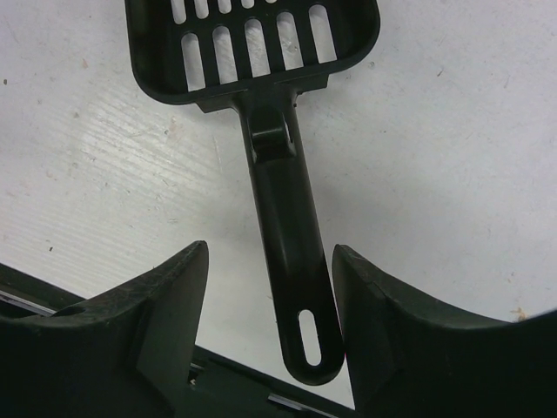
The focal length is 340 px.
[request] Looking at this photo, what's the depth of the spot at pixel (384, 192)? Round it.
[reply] Somewhere near 20 centimetres.
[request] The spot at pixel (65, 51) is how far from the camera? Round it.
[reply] I'd say 18 centimetres.
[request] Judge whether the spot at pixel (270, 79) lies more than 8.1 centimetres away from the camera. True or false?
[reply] True.
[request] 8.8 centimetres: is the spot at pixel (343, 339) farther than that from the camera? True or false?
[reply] True.
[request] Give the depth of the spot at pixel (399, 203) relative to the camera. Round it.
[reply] Looks like 21 centimetres.
